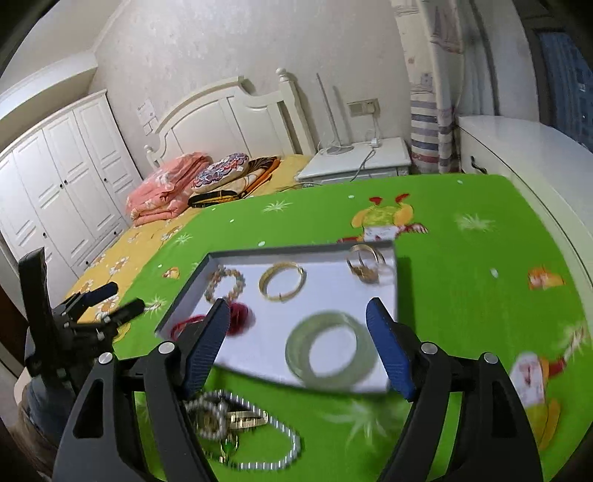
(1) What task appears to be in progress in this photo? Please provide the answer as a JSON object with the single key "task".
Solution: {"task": "sorting jewellery into a tray"}
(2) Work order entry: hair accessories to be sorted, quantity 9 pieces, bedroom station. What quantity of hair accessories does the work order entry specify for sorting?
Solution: The work order entry specifies a quantity of 9 pieces.
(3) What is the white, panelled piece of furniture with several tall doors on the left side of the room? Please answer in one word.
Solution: Wardrobe
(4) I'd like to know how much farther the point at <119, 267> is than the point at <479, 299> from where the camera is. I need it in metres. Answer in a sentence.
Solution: The point at <119, 267> is 0.859 meters farther back.
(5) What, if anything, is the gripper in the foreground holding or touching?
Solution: The gripper in the foreground does not appear to be holding anything, as its jaws are open.
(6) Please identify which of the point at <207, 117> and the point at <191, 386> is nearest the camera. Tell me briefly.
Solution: Closer: the point at <191, 386>
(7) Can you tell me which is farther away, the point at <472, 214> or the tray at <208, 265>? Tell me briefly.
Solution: The tray at <208, 265>, I'd say.
